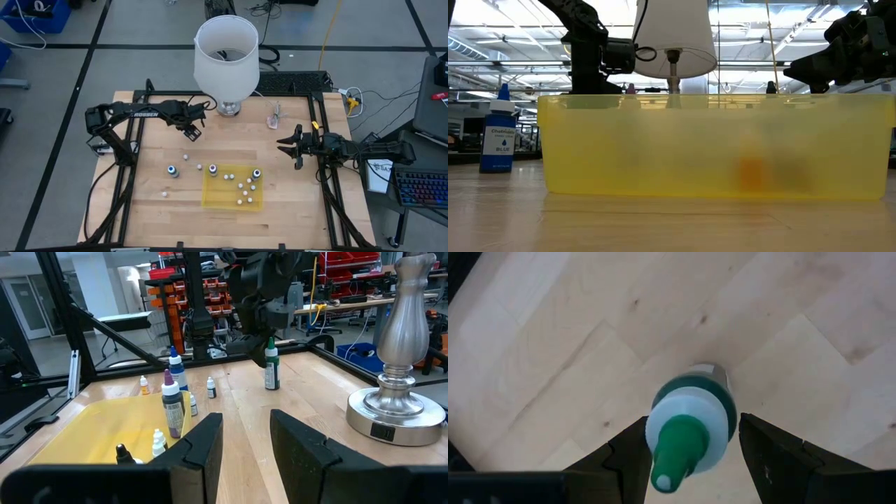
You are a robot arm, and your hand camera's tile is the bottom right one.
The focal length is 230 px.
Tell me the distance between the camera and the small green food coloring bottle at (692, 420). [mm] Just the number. 80
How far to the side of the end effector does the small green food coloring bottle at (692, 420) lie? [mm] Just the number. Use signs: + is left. 3
